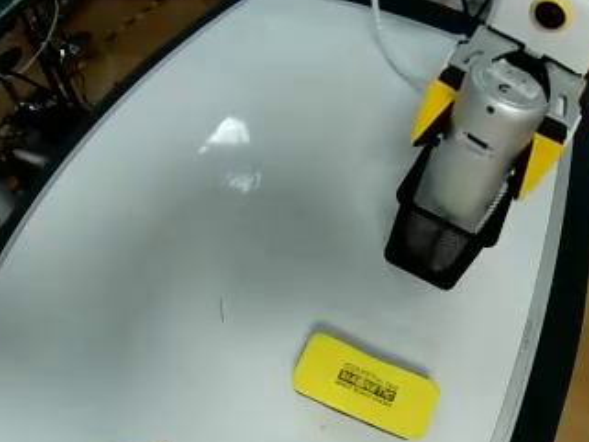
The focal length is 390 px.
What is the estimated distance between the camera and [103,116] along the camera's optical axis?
1.601 feet

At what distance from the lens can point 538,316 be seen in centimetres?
30.4

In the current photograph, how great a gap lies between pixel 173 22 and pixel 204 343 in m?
2.288

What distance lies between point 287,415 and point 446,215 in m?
0.198

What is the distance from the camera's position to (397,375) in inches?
10.43

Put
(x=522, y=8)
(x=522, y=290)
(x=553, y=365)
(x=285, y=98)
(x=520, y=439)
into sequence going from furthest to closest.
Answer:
1. (x=285, y=98)
2. (x=522, y=290)
3. (x=553, y=365)
4. (x=520, y=439)
5. (x=522, y=8)

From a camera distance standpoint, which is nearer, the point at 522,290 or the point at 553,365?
the point at 553,365

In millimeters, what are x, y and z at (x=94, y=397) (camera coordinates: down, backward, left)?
(147, -299, 196)

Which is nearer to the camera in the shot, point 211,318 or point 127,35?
point 211,318

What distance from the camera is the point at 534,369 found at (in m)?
0.282

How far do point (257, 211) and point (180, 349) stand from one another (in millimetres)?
149

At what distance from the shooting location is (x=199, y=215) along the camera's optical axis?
38.6 cm

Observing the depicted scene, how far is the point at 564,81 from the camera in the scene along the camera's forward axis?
0.708 feet

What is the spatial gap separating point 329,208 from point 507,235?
0.604 feet

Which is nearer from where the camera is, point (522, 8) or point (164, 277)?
point (522, 8)

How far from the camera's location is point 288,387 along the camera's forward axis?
0.293 meters

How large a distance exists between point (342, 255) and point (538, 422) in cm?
23.9

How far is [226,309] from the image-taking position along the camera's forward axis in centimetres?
33.3

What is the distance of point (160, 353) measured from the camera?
1.038ft

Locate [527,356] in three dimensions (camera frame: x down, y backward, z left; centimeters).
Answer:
(11.9, -28.5, -20.7)

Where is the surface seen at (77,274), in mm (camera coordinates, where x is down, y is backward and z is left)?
(44, -365, 234)

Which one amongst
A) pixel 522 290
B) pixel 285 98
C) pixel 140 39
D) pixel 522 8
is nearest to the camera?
pixel 522 8

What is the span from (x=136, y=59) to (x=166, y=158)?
72.14 inches
